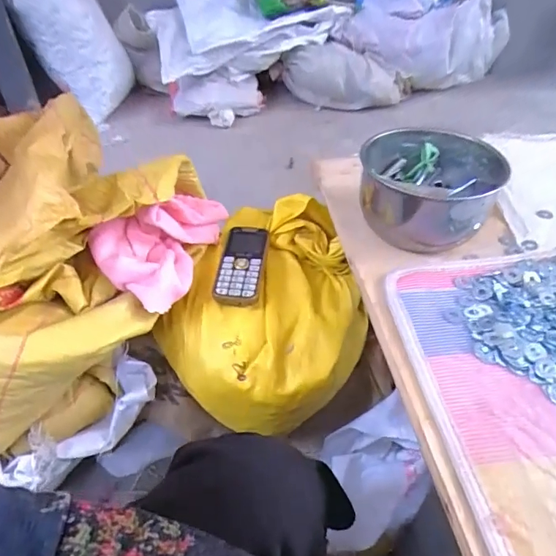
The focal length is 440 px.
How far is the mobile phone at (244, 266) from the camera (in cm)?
58.0
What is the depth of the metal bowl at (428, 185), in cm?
56.3
